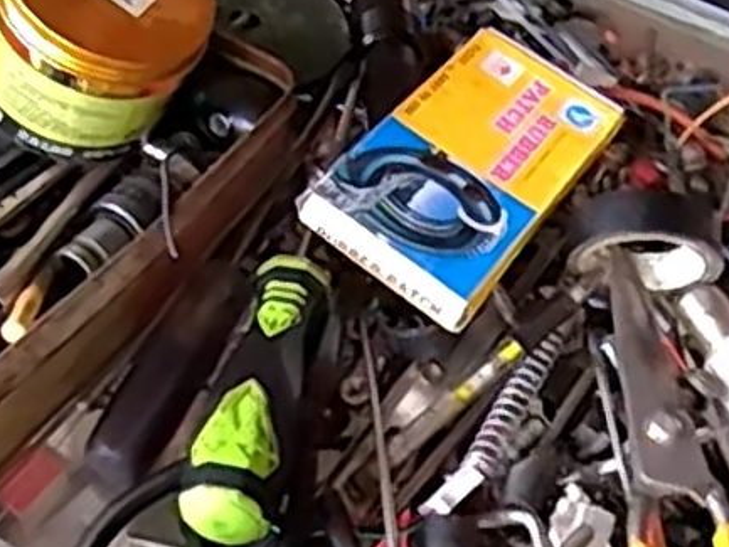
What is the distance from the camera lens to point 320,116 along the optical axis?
499mm

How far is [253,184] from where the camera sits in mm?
460

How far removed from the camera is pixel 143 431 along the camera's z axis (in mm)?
385

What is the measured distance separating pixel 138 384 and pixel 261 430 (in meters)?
0.060

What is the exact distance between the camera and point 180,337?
1.339 ft

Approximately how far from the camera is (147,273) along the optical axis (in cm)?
39.9

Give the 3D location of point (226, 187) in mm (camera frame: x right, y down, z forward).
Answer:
(-55, -34, 427)

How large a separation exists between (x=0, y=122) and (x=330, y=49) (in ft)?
0.592

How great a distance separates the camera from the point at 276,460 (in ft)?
1.166

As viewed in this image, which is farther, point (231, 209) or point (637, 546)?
point (231, 209)

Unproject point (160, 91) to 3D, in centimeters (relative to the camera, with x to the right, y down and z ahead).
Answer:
(-7.8, -7.0, 41.2)

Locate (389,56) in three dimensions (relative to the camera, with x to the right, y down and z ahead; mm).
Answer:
(11, -101, 506)

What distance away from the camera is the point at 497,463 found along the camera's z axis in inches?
15.92

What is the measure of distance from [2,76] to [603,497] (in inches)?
10.43

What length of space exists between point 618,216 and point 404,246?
0.081 m

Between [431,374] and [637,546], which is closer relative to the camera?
[637,546]

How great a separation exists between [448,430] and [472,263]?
6.1 cm

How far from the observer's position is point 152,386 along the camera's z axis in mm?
391

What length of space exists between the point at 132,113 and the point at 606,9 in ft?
1.008

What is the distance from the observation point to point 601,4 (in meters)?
0.608
